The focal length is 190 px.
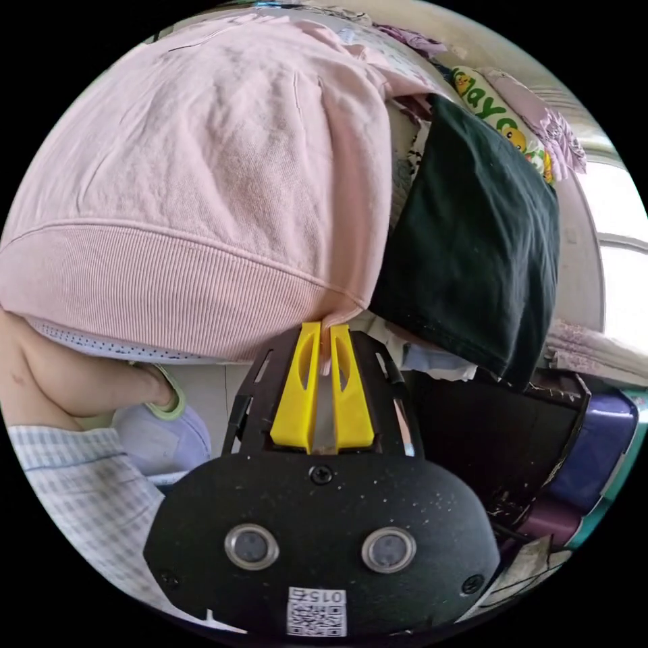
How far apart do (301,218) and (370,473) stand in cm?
15.3

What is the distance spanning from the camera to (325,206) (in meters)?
0.14

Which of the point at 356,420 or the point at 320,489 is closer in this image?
the point at 320,489

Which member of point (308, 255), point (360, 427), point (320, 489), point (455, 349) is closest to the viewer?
point (320, 489)

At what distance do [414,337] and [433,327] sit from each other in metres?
0.03

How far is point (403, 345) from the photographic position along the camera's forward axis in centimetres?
22.7

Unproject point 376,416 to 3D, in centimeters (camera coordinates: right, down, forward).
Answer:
(2.0, 3.3, 6.6)

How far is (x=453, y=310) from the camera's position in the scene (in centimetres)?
18.0

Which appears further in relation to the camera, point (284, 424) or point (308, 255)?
point (308, 255)

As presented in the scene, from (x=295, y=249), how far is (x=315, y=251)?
0.71 inches

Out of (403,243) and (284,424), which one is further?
(403,243)

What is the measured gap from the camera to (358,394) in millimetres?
74

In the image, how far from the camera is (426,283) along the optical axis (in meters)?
0.17

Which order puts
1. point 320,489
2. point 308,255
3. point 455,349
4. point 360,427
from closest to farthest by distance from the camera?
point 320,489 → point 360,427 → point 308,255 → point 455,349

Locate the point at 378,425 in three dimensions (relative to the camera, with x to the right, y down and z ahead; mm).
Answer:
(19, 36, 63)

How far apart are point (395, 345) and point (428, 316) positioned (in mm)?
59

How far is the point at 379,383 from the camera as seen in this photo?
0.259 feet

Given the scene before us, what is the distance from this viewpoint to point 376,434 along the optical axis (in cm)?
6.0

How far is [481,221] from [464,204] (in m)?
0.03

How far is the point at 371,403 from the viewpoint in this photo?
71 millimetres

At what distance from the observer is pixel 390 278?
0.603 feet

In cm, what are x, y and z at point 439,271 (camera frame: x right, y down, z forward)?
(12.1, -6.0, 17.3)

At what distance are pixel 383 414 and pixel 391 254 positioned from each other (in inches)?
6.53
